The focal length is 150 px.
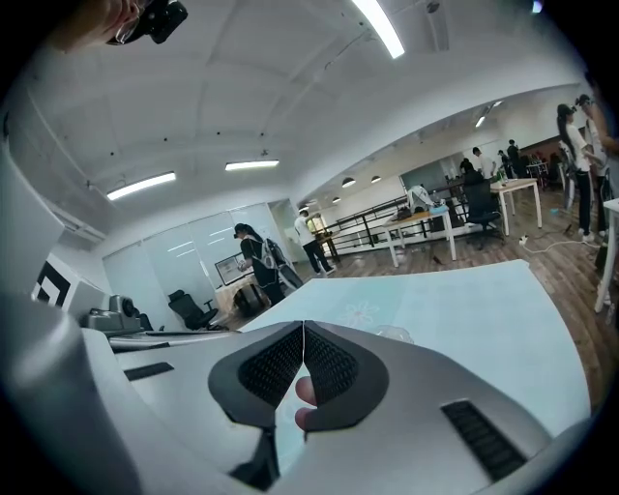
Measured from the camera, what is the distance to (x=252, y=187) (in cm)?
370.6

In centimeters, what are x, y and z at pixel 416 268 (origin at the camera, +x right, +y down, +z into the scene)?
(151.2, 26.9, 175.5)

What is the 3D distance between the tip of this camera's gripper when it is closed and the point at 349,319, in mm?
476

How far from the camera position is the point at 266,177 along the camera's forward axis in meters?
3.954

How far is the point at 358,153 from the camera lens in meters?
2.727

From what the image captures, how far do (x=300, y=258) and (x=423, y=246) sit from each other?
3342 millimetres

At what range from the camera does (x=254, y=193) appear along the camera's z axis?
372.3 centimetres

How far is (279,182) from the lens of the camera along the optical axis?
419.2 centimetres

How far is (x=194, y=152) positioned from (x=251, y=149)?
4.339 ft

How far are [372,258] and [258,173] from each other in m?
3.745

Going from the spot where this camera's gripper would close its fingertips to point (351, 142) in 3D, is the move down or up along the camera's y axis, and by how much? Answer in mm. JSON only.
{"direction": "up", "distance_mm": 2372}

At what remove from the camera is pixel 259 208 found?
3785 mm

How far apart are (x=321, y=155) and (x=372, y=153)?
4.319 ft

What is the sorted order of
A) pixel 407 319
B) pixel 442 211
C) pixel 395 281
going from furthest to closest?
pixel 442 211 → pixel 395 281 → pixel 407 319

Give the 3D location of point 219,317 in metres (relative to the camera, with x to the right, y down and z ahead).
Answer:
(-1.886, 1.468, 2.686)

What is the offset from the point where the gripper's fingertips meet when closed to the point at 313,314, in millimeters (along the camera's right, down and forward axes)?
(35, 242, 517)

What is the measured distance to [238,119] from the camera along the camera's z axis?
211.8cm

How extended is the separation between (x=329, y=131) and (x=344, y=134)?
42.7 cm

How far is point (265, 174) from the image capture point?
3941mm

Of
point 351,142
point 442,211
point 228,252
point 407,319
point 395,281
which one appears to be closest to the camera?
point 407,319

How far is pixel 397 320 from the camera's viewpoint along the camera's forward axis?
1.282ft

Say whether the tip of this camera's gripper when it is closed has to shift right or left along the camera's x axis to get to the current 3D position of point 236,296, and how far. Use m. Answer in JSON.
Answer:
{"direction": "left", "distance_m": 1.481}

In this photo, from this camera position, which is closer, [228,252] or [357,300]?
[357,300]

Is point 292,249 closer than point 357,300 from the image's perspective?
No

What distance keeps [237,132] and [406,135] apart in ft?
10.927

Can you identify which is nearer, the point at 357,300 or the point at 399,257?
the point at 357,300

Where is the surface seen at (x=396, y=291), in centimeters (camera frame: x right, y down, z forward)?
(36.0, 17.4, 53.2)
